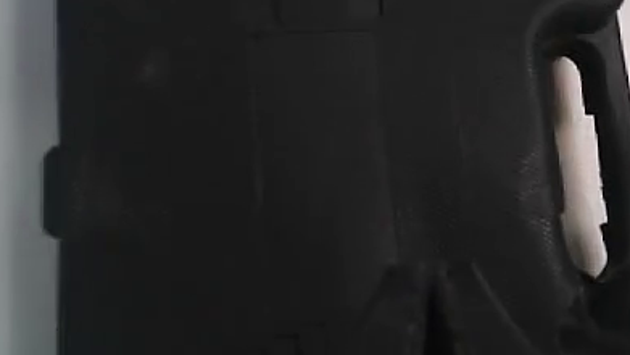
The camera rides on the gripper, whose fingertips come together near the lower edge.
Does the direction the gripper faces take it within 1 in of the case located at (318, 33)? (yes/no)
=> No.
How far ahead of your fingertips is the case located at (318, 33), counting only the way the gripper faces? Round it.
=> 7 in or so.
